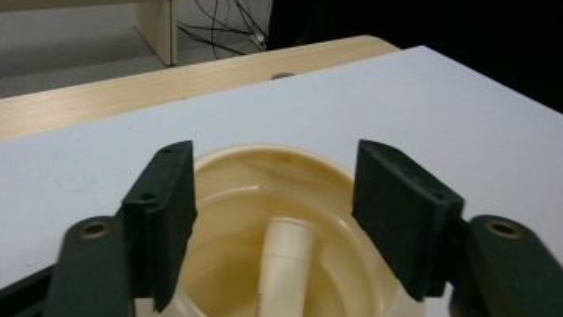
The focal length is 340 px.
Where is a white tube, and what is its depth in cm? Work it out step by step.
Location: (284, 268)
Endpoints: (260, 272), (307, 279)
Size in the image = sqrt((307 - 260)^2 + (279 - 272)^2) = 48 px
True size ≈ 2.1 cm
Distance from the camera = focal length * true size / size in the image = 340 * 2.1 / 48 = 14.9 cm
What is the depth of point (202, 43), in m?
2.02
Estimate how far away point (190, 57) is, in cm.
187.0
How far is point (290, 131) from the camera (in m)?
0.33
